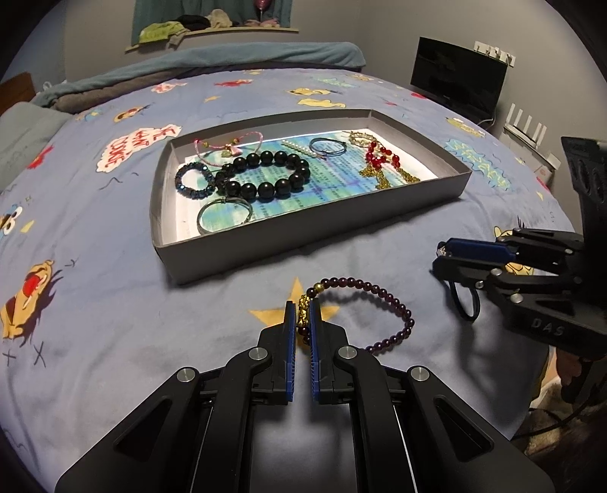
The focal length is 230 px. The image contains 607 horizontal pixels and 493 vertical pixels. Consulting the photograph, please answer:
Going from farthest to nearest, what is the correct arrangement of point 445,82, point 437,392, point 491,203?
point 445,82 > point 491,203 > point 437,392

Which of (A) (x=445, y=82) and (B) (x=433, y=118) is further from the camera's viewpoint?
(A) (x=445, y=82)

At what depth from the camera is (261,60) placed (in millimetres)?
823

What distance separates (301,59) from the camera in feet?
2.87

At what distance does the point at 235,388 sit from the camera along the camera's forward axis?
0.199 feet

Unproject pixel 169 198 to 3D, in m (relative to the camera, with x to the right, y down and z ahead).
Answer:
(-0.120, -0.047, 0.181)

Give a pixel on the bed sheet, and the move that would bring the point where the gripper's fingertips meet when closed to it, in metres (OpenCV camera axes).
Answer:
(113,303), offset (-0.126, 0.000, -0.016)

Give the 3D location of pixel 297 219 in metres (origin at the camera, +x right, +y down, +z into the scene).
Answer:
(-0.004, -0.018, 0.137)

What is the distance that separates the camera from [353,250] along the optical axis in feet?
0.53

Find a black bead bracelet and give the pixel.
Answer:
(266, 173)

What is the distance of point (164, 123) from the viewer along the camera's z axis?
1.100ft

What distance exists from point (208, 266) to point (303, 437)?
111mm

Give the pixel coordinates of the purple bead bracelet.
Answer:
(379, 303)

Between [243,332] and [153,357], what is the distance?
56 millimetres

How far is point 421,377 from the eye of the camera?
0.204ft

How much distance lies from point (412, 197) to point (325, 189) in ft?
0.26

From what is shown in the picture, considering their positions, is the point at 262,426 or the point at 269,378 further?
the point at 262,426

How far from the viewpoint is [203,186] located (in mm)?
204

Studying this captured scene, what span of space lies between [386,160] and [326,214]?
0.17 metres

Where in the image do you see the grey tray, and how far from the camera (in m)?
(303,230), 0.146 m

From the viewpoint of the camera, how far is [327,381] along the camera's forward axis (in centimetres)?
6.9
